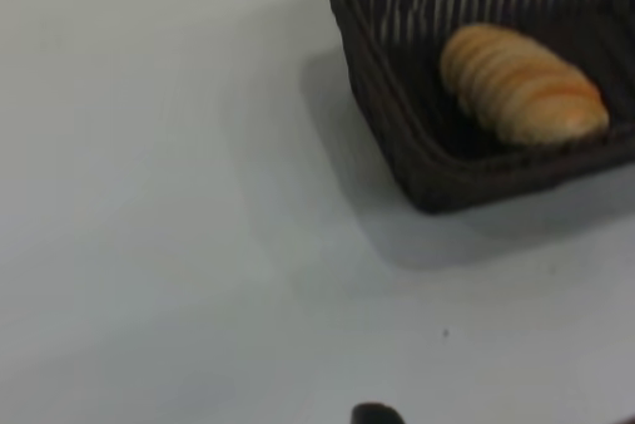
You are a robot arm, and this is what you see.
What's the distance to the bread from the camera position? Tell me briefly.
Looks like 465 millimeters.

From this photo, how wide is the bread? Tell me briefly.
About 64 millimeters across.

